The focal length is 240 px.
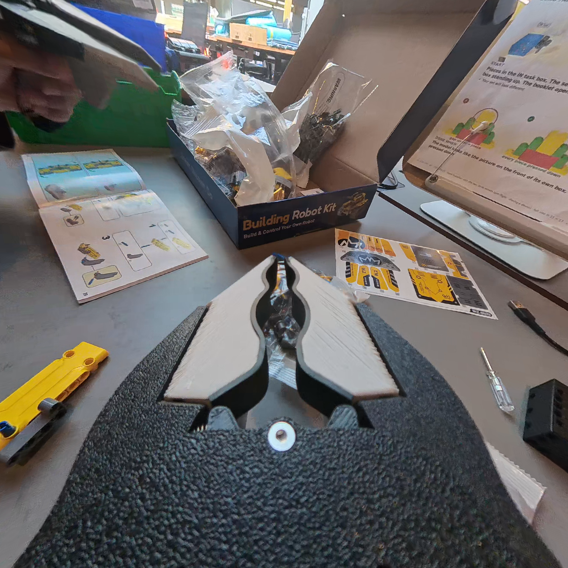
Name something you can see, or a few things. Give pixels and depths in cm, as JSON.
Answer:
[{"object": "booklet", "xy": [117, 227], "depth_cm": 28.4}, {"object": "shiny metal screw", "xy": [281, 435], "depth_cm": 5.3}, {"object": "desk", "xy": [153, 332], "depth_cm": 20.4}, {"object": "small screwdriver", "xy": [496, 381], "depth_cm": 21.1}, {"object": "kit box", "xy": [304, 219], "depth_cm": 32.0}]

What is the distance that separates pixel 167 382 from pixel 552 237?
418 mm

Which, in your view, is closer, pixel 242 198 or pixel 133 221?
pixel 242 198

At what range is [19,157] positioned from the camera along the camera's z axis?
0.377 meters

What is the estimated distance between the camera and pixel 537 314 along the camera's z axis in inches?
11.51

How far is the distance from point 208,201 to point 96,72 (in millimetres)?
163

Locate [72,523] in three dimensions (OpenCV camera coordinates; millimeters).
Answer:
(-38, 43, 43)

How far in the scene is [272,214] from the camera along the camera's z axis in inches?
11.22

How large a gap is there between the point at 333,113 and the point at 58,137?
19.23 inches

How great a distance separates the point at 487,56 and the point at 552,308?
358 millimetres

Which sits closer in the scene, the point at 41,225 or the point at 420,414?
the point at 420,414

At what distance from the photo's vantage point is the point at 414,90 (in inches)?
13.79

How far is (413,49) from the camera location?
0.357 m

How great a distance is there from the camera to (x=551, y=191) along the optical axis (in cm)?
29.4

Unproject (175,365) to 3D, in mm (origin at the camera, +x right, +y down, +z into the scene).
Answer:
(-33, 24, 71)

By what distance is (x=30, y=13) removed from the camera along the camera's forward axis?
0.205m

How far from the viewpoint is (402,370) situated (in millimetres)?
71

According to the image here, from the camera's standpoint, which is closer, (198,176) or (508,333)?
(508,333)
